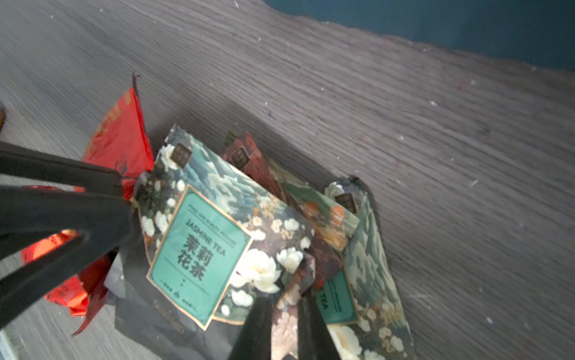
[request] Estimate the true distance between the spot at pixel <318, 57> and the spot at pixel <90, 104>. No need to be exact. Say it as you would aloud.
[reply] One hundred eighty-three millimetres
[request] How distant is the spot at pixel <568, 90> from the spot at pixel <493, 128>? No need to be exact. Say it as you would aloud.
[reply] Twenty-seven millimetres
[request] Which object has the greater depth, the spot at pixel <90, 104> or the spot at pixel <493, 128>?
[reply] The spot at pixel <90, 104>
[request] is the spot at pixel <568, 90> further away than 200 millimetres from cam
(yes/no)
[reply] No
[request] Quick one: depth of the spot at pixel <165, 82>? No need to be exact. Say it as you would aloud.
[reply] One hundred sixty-eight millimetres
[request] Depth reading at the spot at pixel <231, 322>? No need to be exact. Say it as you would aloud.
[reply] One hundred six millimetres
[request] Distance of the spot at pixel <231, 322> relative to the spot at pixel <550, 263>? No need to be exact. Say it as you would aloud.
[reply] One hundred twenty-four millimetres
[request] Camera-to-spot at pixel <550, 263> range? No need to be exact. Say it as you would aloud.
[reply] Ninety-four millimetres
